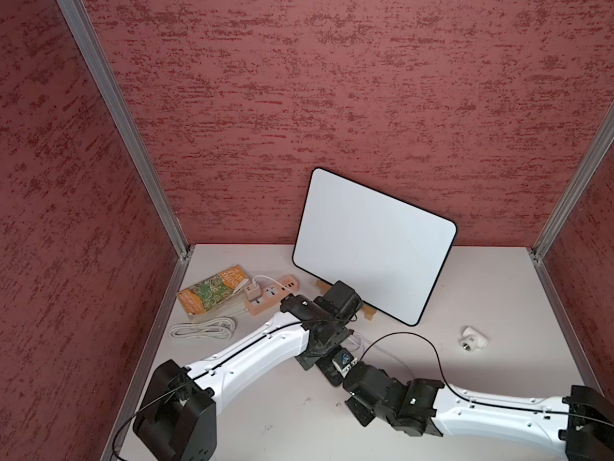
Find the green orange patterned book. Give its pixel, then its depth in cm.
(223, 294), 107.6 cm
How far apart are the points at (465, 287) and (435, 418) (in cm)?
66.3
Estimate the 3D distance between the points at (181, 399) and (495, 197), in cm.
99.6
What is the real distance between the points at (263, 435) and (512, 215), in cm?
96.4
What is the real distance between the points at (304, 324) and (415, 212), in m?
0.46
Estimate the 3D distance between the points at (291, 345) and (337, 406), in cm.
40.5
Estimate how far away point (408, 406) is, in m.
0.58
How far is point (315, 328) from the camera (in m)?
0.58
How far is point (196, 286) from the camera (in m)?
1.10
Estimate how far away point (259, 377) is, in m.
0.54
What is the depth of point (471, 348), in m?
0.97
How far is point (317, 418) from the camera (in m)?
0.88
